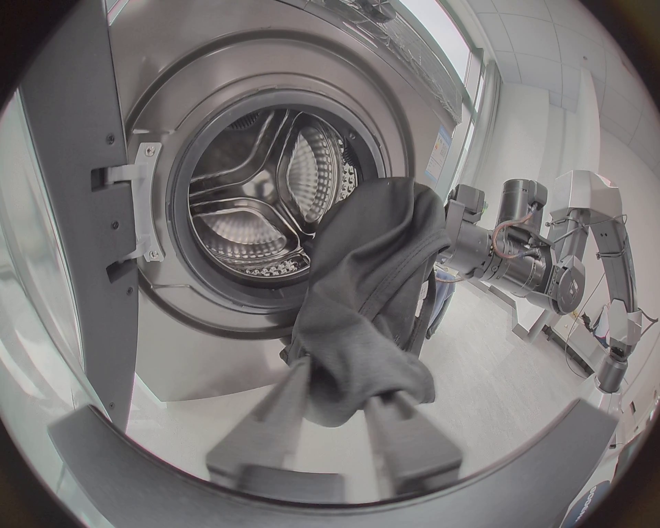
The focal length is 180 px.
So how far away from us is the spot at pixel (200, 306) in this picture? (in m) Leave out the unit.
0.219
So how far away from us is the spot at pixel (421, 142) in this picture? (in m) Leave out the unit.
0.264
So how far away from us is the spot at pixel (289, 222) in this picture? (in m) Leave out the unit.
0.550
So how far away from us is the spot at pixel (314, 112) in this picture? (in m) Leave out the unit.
0.181
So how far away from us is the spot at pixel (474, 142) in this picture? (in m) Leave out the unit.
1.402
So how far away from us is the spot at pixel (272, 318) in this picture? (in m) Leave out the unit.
0.302
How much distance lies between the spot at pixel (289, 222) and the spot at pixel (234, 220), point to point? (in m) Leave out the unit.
0.170
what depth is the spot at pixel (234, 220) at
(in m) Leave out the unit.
0.447
